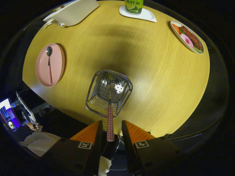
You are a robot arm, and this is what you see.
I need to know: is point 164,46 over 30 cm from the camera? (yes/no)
no
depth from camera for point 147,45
Judging by eye, point 147,45 is 20.4 cm from the camera.
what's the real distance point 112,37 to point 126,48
The direct distance between point 112,37 and point 126,48 works out to 6.5 cm.
